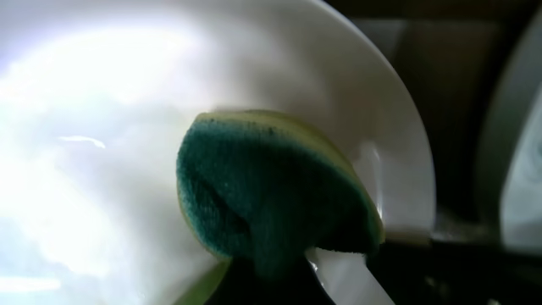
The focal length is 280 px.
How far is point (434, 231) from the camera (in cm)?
15.4
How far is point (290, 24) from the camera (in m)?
0.089
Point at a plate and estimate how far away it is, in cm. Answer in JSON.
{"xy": [101, 127], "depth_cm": 8.2}
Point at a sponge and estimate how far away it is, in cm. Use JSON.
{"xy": [271, 195], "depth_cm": 8.8}
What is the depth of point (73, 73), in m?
0.073
